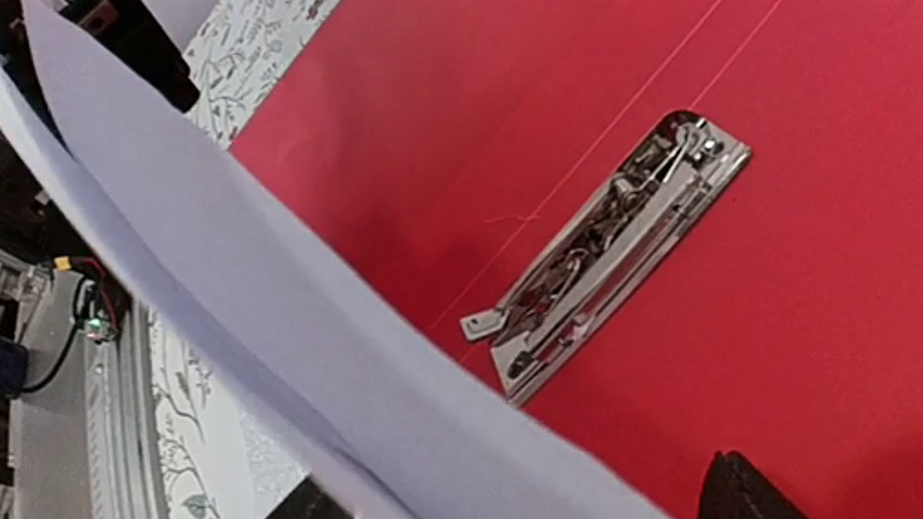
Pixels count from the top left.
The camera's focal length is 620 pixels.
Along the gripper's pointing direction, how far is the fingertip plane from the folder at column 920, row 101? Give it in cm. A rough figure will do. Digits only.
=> 7
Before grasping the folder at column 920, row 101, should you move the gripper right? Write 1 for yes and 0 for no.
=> 1
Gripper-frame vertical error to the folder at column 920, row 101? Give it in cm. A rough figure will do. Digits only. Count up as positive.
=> 4
